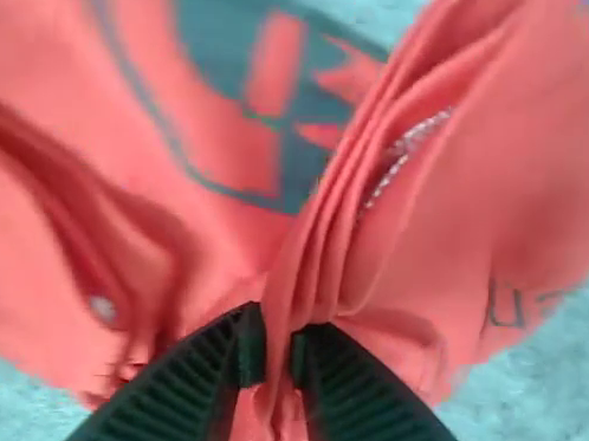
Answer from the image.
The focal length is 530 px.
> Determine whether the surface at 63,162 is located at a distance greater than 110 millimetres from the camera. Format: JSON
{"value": true}
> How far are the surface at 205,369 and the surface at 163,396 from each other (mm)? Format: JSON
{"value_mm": 11}
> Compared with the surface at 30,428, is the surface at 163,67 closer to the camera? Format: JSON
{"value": true}
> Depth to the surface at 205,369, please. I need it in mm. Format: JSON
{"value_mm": 102}
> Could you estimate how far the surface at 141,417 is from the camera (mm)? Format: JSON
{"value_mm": 88}
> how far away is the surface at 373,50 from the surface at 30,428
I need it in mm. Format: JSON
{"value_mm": 179}
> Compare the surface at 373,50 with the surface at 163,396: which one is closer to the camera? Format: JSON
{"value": "surface at 163,396"}
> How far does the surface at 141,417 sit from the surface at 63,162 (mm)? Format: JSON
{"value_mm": 81}
